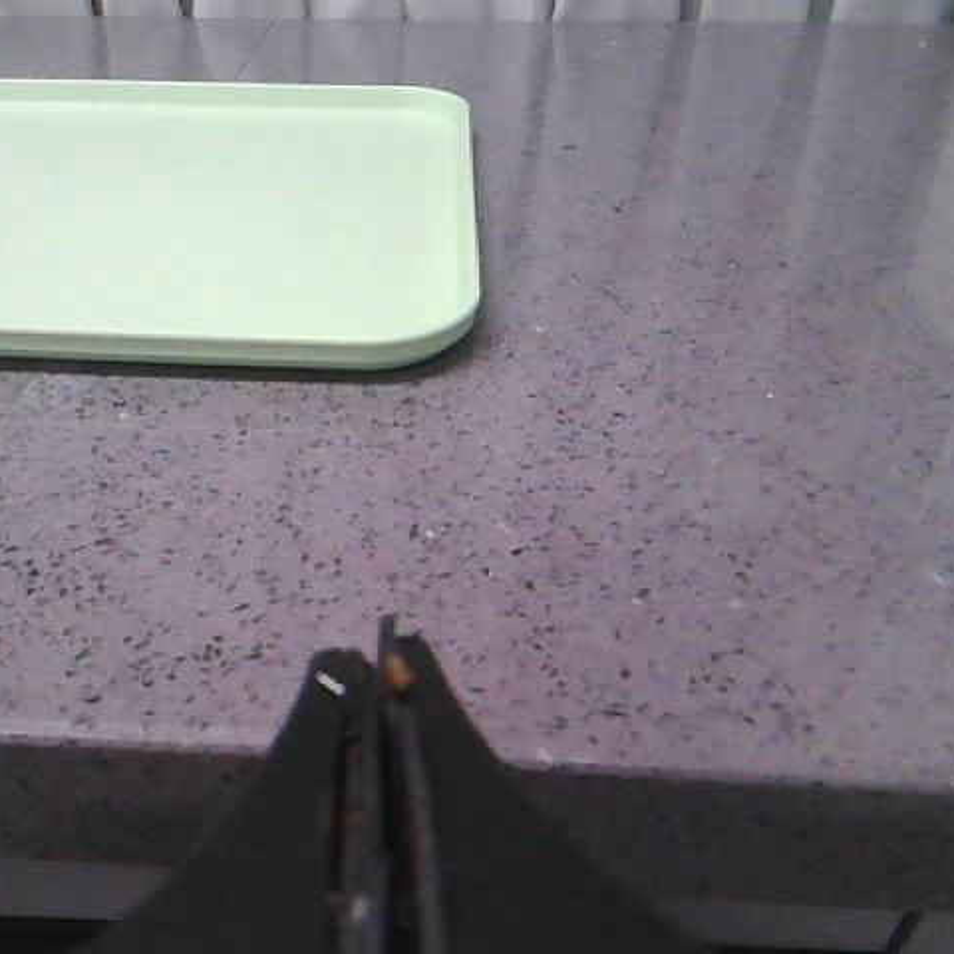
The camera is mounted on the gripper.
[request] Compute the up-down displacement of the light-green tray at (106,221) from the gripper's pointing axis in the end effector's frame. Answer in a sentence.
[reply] In the eye-in-hand camera, the up/down gap between the gripper's aim and the light-green tray at (106,221) is 2.3 centimeters up.
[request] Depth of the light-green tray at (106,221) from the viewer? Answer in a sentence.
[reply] From the viewpoint of this photo, the light-green tray at (106,221) is 36.9 centimeters away.
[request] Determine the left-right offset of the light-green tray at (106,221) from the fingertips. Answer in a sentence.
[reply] The horizontal offset in the image from the tool tip to the light-green tray at (106,221) is 9.9 centimeters to the left.
